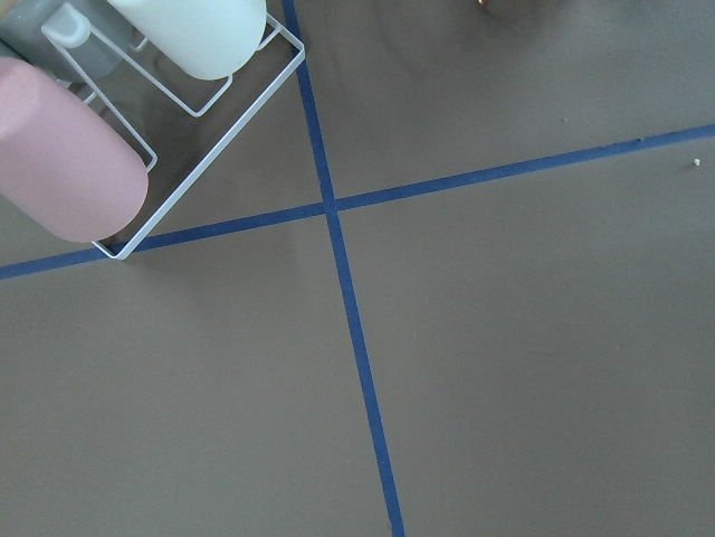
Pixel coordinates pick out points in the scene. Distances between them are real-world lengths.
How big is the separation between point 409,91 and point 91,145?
250mm

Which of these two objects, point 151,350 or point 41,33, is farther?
point 151,350

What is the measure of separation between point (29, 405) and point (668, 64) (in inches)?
23.37

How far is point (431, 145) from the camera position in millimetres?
430

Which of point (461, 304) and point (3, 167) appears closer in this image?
point (3, 167)

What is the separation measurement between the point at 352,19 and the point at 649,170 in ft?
0.916

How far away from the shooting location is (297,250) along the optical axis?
16.54 inches

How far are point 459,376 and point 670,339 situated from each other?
176 mm

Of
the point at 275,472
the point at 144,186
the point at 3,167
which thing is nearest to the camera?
the point at 3,167

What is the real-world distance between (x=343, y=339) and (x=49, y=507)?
0.260 meters

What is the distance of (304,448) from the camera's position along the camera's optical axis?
16.04 inches

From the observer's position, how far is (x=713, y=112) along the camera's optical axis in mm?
440

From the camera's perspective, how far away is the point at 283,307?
1.365 feet

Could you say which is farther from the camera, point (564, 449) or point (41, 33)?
point (564, 449)

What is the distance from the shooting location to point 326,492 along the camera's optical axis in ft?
1.329

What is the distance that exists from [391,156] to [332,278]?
11.2cm

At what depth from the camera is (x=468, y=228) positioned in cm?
42.6

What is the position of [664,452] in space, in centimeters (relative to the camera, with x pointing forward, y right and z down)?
(41.5, 24.5, 14.5)

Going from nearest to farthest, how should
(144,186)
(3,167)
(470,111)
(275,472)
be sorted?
(3,167)
(144,186)
(275,472)
(470,111)

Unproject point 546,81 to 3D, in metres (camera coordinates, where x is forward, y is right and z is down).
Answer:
(0.438, 0.159, -0.160)

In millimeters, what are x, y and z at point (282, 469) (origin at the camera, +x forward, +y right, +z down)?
(405, -59, 154)

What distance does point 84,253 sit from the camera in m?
0.414

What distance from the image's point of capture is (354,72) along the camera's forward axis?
0.433m
